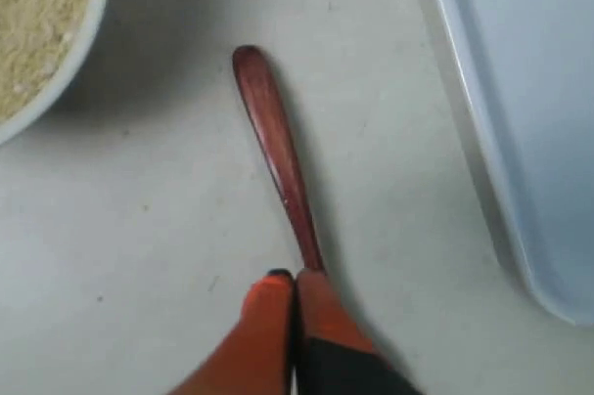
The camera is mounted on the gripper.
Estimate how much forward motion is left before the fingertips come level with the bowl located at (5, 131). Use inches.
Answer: 1.2 in
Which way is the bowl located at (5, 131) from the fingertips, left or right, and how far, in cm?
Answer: 8.1 cm to the left
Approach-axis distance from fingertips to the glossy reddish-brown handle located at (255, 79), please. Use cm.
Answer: 8.9 cm
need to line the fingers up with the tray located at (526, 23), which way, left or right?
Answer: right
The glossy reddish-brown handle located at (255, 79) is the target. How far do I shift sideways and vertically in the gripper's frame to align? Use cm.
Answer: 1.6 cm to the left; 4.1 cm up
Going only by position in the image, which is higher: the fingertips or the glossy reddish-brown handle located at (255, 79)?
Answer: the glossy reddish-brown handle located at (255, 79)
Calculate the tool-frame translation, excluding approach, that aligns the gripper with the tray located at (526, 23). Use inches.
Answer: 3.7 in to the right; 2.4 in up
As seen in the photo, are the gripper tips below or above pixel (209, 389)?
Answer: above
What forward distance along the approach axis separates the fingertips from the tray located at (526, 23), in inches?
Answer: 4.2 in
